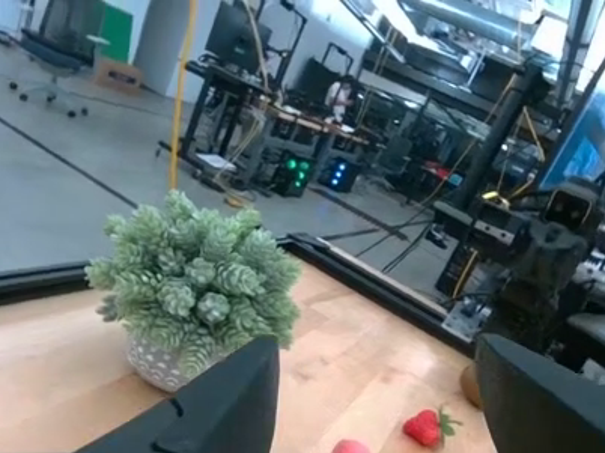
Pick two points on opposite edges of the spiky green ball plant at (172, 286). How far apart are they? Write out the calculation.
Physical span ≈ 13.6 cm
Edges: (100, 309), (283, 252)
Span in pixels = √((283 - 100)² + (309 - 252)²) = 192 px
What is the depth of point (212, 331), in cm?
33.0
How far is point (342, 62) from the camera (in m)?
4.461
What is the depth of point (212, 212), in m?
0.357
